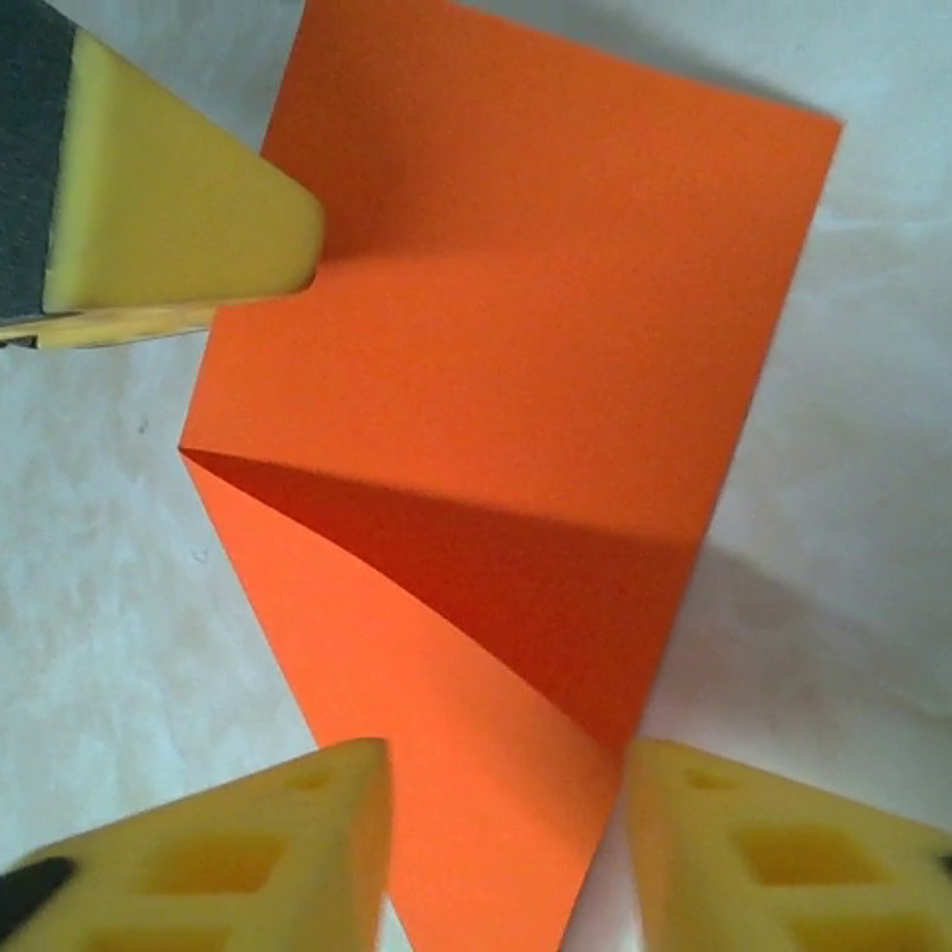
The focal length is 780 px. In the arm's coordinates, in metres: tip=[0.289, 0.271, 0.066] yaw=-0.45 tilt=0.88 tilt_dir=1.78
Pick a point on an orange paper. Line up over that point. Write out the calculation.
Orange paper: pixel (459, 451)
Going straight down, the gripper lands at: (698, 735)
Offset right in the image ≈ -0.030 m
Offset up in the image ≈ 0.051 m
Image right, in the arm's axes = (cos(yaw), sin(yaw)) = (cos(-0.45), sin(-0.45)) = (0.900, -0.435)
Image up, in the arm's axes = (-sin(yaw), cos(yaw)) = (0.435, 0.900)
Move = offset right · image right + offset up · image up = -0.030 · (0.900, -0.435) + 0.051 · (0.435, 0.900) = (-0.005, 0.059) m
Target = tip + move = (0.289, 0.271) + (-0.005, 0.059) = (0.284, 0.330) m
Length of the move = √((-0.005)² + 0.059²) = 0.059 m
Already lined up (within 0.02 m)? 0.059 ≥ 0.02, so no
